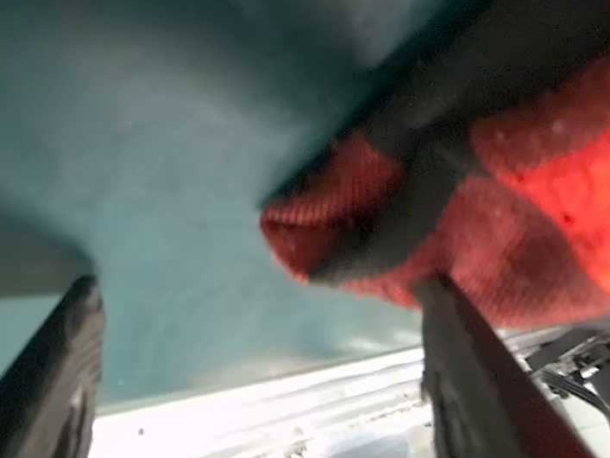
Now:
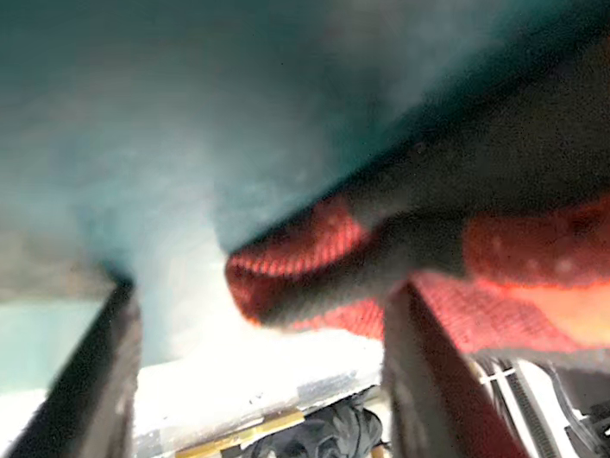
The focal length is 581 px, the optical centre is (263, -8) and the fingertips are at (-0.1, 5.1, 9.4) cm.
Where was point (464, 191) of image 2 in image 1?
[465, 89]
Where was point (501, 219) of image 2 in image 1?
[499, 114]
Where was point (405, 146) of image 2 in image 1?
[406, 69]
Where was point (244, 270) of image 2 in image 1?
[278, 222]
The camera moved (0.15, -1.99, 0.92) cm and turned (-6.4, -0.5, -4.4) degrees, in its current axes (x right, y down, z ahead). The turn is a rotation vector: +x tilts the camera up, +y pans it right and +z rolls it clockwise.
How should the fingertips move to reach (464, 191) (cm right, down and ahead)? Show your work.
Same point in image 1: (465, 89)
Lens distortion: small
With the camera's turn undone = (465, 89) rotated by (6.4, 0.5, 4.4) degrees = (462, 39)
Disparity in y = 39 - 191 = -152 px
Pixels from centre = 39 - (-8) = 47 px
Depth = (focal length * move down - pixels from centre * move ahead) / disparity = (581 * (-1.99) - 47 * 0.92) / (-152) = (-1156.19 - 43.24) / (-152) = -1199.43 / (-152) = 7.9 cm
Right of the camera ≈ 2.7 cm
Down from the camera ≈ 2.5 cm
From the fingertips = (right, down, depth) - fingertips = (2.7, 2.5, 7.9) - (-0.1, 5.1, 9.4) = (2.8, -2.6, -1.5) cm
Would closing now pinch that exact spot? no
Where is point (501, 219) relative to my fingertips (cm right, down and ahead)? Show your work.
Same point in image 1: (499, 114)
Lens distortion: small
With the camera's turn undone = (499, 114) rotated by (6.4, 0.5, 4.4) degrees = (493, 65)
Disparity in y = 65 - 219 = -154 px
Pixels from centre = 65 - (-8) = 73 px
Depth = (focal length * move down - pixels from centre * move ahead) / disparity = (581 * (-1.99) - 73 * 0.92) / (-154) = (-1156.19 - 67.16) / (-154) = -1223.35 / (-154) = 7.9 cm
Right of the camera ≈ 3.3 cm
Down from the camera ≈ 2.9 cm
From the fingertips = (right, down, depth) - fingertips = (3.3, 2.9, 7.9) - (-0.1, 5.1, 9.4) = (3.4, -2.2, -1.5) cm
Would closing now pinch that exact spot? no
